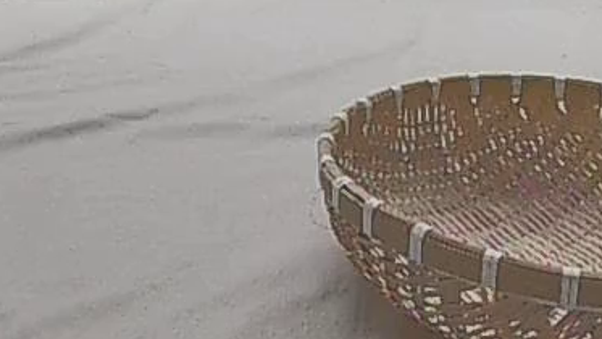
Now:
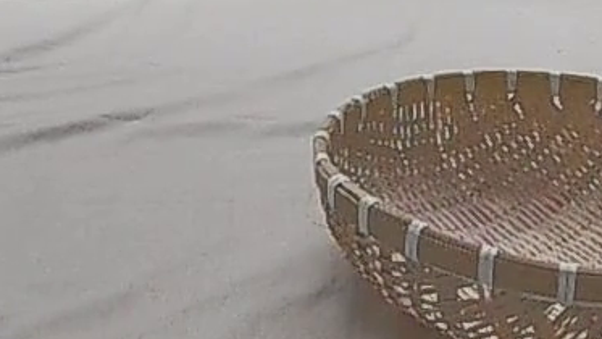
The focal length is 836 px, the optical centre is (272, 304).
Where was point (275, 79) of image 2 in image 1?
[280, 81]
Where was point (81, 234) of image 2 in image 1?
[85, 233]
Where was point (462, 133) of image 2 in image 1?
[467, 136]
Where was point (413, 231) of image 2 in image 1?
[417, 234]
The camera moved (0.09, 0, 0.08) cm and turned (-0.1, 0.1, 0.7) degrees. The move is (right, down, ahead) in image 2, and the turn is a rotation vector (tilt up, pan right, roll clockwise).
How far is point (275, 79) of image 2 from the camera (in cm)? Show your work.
Same point in image 1: (280, 81)
Lens distortion: small
Corrected for the turn = (280, 81) rotated by (0.1, -0.1, -0.7) degrees = (276, 79)
Disparity in x = 276 − 275 = 1 px, too small to triangulate
Depth ≈ 81.6 cm
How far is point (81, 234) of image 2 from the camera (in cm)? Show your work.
Same point in image 1: (85, 233)
Lens distortion: small
Corrected for the turn = (85, 233) rotated by (0.1, -0.1, -0.7) degrees = (83, 234)
Disparity in x = 83 − 81 = 2 px, too small to triangulate
Depth ≈ 53.8 cm
